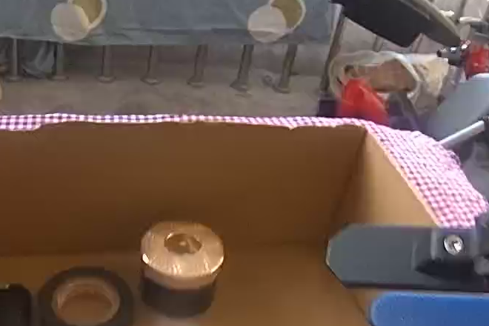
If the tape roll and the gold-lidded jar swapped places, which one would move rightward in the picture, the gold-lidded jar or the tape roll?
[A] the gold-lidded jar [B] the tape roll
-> B
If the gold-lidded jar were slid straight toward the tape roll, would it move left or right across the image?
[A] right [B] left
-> B
